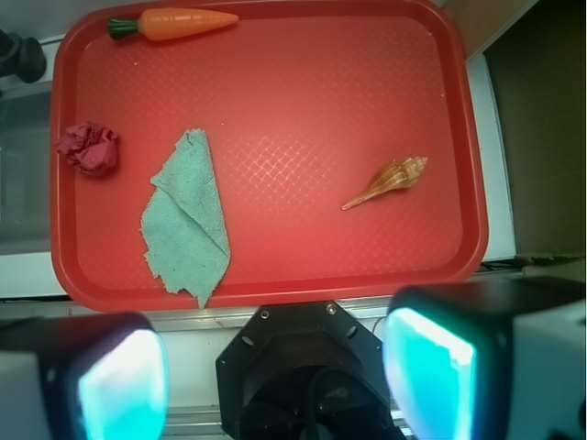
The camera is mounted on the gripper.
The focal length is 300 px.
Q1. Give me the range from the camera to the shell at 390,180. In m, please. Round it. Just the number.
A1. 0.27

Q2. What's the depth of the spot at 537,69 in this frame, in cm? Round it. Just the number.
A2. 25

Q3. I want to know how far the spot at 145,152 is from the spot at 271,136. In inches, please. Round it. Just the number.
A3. 5

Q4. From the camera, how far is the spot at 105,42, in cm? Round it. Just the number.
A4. 31

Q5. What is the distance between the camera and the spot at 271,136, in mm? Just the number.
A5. 300

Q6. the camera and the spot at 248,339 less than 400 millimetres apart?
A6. yes

